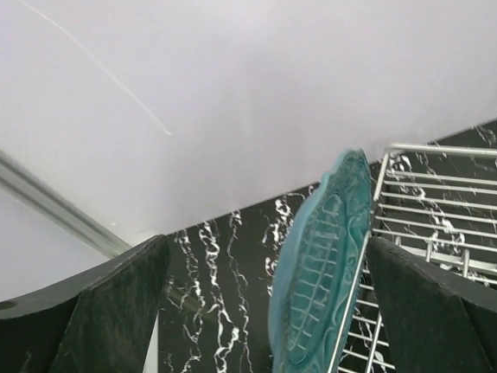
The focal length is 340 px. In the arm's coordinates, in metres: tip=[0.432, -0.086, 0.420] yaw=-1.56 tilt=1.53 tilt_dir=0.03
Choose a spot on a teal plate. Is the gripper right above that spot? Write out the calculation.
Teal plate: at (315, 282)
Spot straight below the gripper: (299, 297)
Gap right in the picture ≈ 0.000 m
Gap up in the picture ≈ 0.036 m
Picture right, in the arm's axes = (cos(yaw), sin(yaw)) = (cos(-1.56), sin(-1.56)) = (0.011, -1.000)
Picture up, in the arm's axes = (-sin(yaw), cos(yaw)) = (1.000, 0.011)
Move = gap right × picture right + gap up × picture up = 0.000 × (0.011, -1.000) + 0.036 × (1.000, 0.011) = (0.036, 0.000) m
New position = tip + move = (0.432, -0.086) + (0.036, 0.000) = (0.468, -0.086) m
Distance to move = √(0.036² + 0.000²) = 0.036 m
Lined up (within 0.02 m)? 0.036 ≥ 0.02, so no
